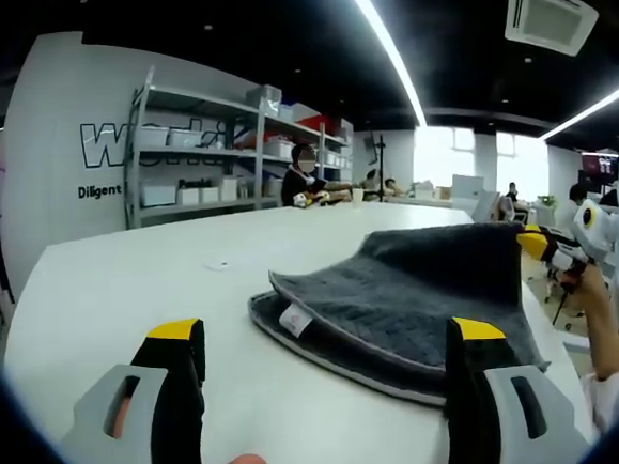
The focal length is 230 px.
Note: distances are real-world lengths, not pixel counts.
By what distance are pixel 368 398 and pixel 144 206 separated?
7.824 ft

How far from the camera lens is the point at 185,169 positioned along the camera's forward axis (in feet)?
7.840

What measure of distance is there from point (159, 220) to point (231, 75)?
7.482 ft

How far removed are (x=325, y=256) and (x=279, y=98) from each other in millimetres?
2948

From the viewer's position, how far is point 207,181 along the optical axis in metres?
2.703

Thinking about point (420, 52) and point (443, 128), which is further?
point (443, 128)

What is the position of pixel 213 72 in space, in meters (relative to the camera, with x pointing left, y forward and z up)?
(1.380, 2.357, 2.180)

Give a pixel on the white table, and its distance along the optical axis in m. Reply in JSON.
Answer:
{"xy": [138, 277], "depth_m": 0.325}

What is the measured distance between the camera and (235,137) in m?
2.897

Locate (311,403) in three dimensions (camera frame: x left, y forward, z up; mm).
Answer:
(1, 137, -131)

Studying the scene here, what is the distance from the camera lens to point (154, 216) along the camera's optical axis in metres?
2.150

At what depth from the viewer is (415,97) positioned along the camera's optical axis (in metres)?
3.080

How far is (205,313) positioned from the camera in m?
0.254

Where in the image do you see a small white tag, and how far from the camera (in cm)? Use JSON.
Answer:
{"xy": [294, 321], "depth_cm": 21.2}

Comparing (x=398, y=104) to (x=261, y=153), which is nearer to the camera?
(x=261, y=153)

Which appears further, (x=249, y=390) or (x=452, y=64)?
(x=452, y=64)

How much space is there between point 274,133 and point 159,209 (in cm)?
246.3

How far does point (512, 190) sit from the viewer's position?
3.669 m

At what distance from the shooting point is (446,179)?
5.025 m
